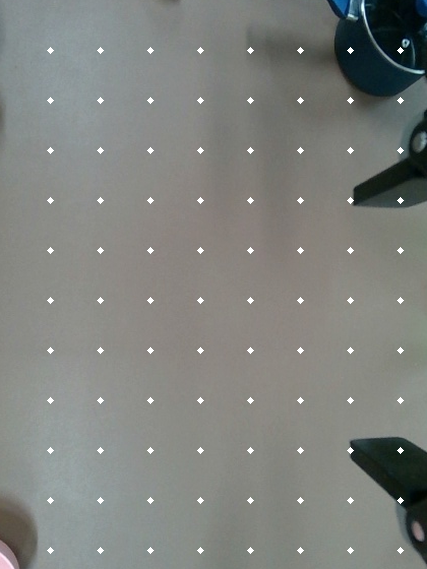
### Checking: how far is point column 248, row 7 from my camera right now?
~600 millimeters

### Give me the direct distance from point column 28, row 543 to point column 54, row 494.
~67 millimeters

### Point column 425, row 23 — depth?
~583 millimeters

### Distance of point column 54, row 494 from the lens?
~510 millimeters

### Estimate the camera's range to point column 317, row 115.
~621 millimeters

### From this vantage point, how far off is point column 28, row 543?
~500 millimeters

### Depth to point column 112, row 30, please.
~551 millimeters

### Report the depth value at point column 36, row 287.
~515 millimeters

